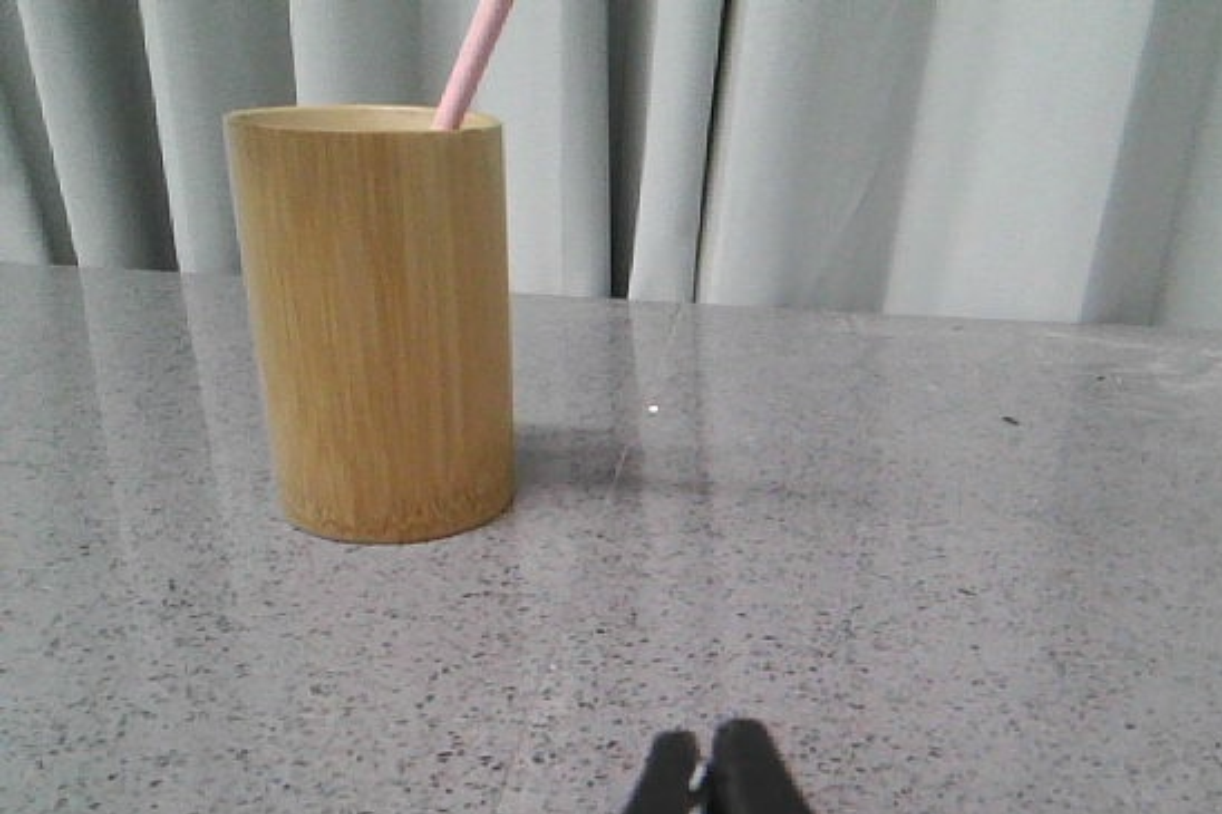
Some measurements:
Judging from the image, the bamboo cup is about 147 millimetres long.
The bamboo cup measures 77 millimetres across.
